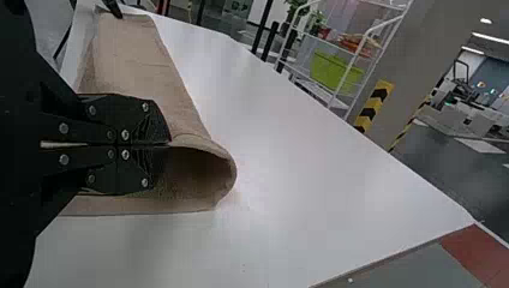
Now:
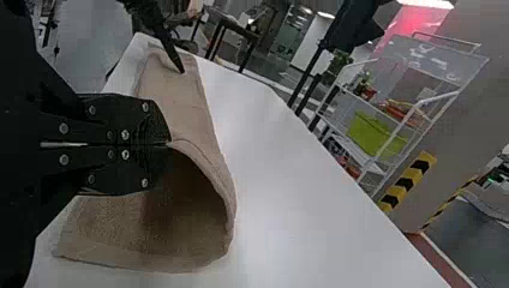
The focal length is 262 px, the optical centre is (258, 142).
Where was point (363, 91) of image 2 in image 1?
[318, 31]
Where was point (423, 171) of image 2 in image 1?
[382, 98]
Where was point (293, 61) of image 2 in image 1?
[250, 17]
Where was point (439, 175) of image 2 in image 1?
[398, 100]
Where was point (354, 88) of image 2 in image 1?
[310, 29]
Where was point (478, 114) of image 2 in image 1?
[424, 36]
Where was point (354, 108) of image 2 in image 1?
[313, 49]
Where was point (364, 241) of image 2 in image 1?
[319, 130]
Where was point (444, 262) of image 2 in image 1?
hidden
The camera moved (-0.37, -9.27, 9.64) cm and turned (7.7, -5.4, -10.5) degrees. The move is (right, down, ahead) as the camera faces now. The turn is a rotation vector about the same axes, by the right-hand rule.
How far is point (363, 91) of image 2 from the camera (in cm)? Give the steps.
Match in image 1: (318, 31)
Lens distortion: small
Without the rotation = (318, 31) rotated by (-7.7, 5.4, 10.5) degrees = (357, 82)
Disparity in y = 82 − 91 = -9 px, too small to triangulate
Estimated depth ≈ 202.0 cm
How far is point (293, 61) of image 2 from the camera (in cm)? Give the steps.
Match in image 1: (250, 17)
Lens distortion: small
Without the rotation = (250, 17) rotated by (-7.7, 5.4, 10.5) degrees = (293, 60)
Disparity in y = 60 − 61 = -1 px, too small to triangulate
Estimated depth ≈ 1042.8 cm
